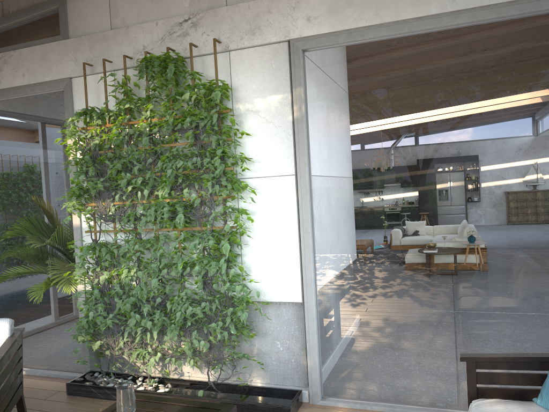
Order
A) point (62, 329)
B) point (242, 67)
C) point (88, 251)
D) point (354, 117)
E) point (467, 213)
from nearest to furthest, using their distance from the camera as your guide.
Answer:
1. point (467, 213)
2. point (354, 117)
3. point (242, 67)
4. point (88, 251)
5. point (62, 329)

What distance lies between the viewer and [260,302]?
3688 millimetres

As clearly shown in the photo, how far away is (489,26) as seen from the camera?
3007 mm

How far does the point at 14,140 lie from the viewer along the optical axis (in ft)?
14.4

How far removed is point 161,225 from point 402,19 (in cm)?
237

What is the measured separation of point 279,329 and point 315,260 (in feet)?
2.08

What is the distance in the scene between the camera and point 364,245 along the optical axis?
11.0ft

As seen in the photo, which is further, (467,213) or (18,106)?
(18,106)

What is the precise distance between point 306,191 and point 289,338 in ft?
3.73

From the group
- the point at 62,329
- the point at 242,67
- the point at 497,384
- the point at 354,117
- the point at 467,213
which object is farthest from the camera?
the point at 62,329

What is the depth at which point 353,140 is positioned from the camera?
334 cm

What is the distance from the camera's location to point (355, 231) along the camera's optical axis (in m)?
3.36

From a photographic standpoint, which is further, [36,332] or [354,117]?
[36,332]

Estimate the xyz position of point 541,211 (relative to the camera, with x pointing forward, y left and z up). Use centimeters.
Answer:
(296, -166, -3)

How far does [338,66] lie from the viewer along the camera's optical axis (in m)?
3.35

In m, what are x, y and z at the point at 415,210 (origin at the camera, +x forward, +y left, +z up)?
(3.21, -0.95, -0.03)

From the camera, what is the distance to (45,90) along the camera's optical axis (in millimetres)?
4204

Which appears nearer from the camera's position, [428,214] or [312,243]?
[428,214]

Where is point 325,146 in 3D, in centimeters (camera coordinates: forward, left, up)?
(340, -37, 43)

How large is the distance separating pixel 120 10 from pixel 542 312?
3.84 meters

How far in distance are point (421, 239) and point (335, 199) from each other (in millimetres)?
647

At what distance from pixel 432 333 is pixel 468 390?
1.96ft

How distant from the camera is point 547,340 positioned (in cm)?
298
